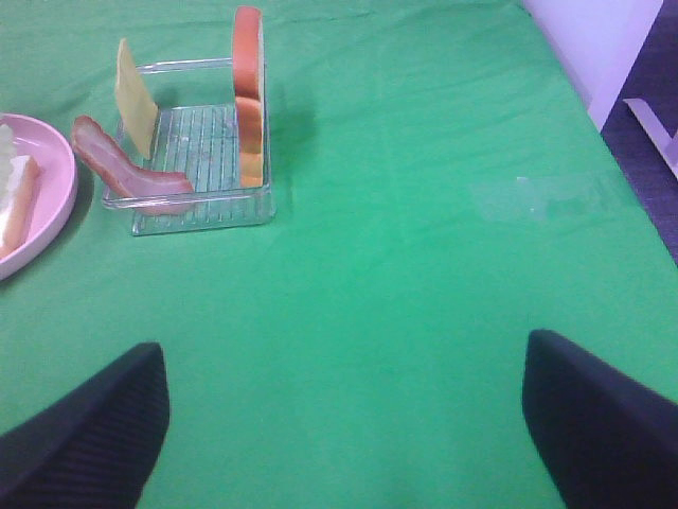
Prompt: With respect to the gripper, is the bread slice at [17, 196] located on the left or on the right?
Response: Left, no doubt.

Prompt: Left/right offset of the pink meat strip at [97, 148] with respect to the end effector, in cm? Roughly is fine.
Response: Roughly 18 cm left for the pink meat strip at [97, 148].

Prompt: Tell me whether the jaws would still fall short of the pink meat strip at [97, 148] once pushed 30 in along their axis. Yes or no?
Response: no

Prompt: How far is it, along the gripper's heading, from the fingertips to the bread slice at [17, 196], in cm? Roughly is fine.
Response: Looks like 34 cm.

